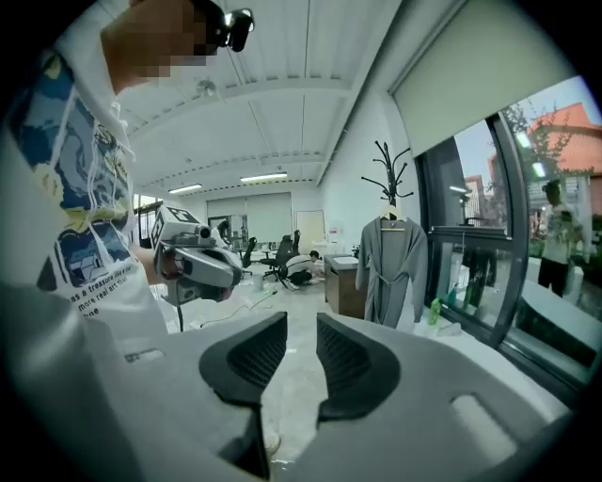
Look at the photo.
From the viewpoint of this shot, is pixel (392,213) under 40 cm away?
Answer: No
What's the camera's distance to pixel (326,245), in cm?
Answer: 308.3
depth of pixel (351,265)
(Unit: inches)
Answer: 57.9
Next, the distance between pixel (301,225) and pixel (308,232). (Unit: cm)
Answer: 36.8
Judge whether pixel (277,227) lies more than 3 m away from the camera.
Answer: Yes
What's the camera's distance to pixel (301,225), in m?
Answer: 4.873
